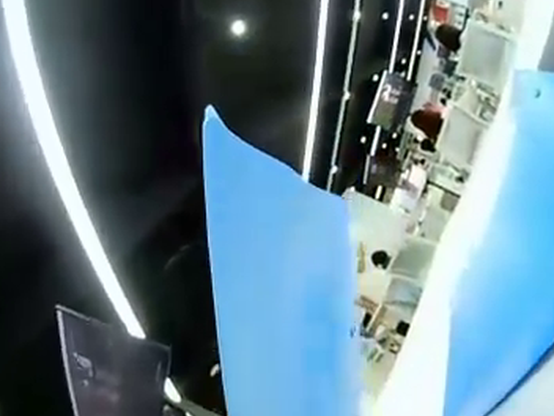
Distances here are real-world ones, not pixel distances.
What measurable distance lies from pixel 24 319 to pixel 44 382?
73.3cm

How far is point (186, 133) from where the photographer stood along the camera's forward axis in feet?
9.48

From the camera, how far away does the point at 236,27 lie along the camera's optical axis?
290.6 centimetres

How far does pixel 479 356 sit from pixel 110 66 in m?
2.51

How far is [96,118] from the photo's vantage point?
2.08m

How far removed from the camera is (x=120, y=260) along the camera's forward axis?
267.6cm

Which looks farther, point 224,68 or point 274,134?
point 274,134

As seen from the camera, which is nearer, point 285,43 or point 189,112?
point 189,112

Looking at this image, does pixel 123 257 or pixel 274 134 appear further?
pixel 274 134

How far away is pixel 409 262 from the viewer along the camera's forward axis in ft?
8.92

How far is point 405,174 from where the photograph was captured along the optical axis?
138.80 inches

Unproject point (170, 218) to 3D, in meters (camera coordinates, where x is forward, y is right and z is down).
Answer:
(3.067, -1.003, 0.079)

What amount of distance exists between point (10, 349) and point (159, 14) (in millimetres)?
2837

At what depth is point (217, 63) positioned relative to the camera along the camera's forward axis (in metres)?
2.89

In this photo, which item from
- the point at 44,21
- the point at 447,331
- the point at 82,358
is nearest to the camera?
the point at 447,331

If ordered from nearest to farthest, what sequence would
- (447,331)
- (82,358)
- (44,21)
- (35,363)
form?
(447,331), (82,358), (44,21), (35,363)

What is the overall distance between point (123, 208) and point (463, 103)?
9.117 feet

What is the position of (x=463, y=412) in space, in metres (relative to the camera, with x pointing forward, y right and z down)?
(0.226, 0.177, 0.170)

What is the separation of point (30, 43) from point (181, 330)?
11.561ft

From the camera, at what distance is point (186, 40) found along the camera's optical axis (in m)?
2.50

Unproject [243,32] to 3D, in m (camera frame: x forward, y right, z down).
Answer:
(2.989, -0.277, -1.769)

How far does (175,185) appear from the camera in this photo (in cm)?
298.3

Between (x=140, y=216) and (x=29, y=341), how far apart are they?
1.44 m
